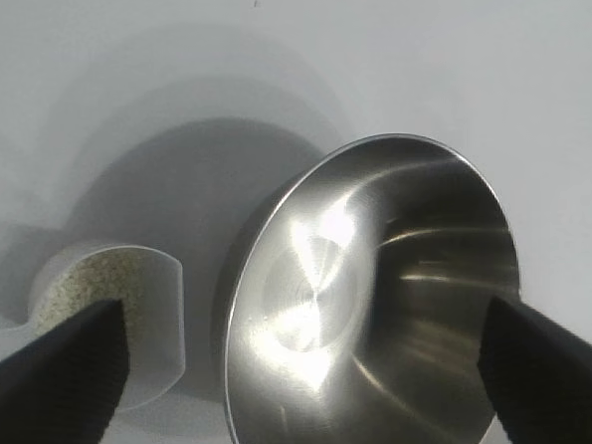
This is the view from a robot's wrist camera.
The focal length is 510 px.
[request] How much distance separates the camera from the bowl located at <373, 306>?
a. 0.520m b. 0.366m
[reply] b. 0.366m
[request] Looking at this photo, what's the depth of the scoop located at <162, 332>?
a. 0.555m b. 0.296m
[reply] b. 0.296m
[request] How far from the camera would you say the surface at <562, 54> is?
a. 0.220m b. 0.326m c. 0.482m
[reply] c. 0.482m
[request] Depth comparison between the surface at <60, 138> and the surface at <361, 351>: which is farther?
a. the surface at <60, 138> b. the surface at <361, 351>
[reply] b. the surface at <361, 351>
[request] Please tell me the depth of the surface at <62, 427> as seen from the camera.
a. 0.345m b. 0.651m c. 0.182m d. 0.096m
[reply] d. 0.096m
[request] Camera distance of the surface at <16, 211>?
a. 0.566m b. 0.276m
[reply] b. 0.276m
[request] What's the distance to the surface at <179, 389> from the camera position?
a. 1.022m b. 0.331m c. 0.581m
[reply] b. 0.331m
